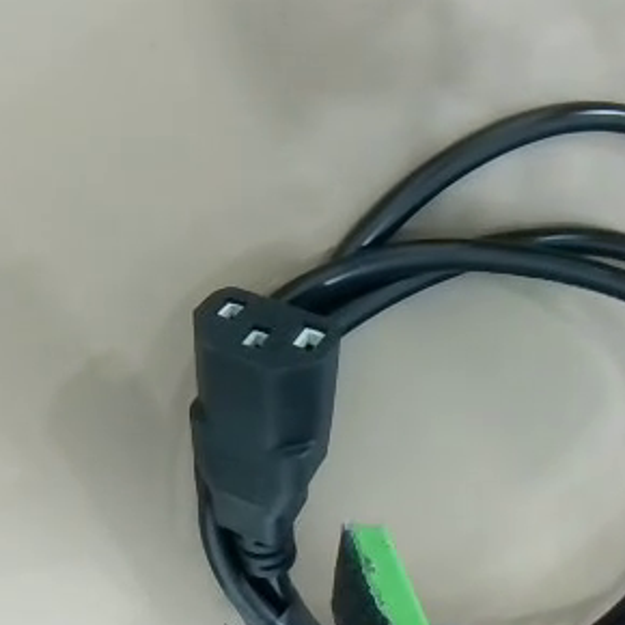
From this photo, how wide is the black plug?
0.9 inches
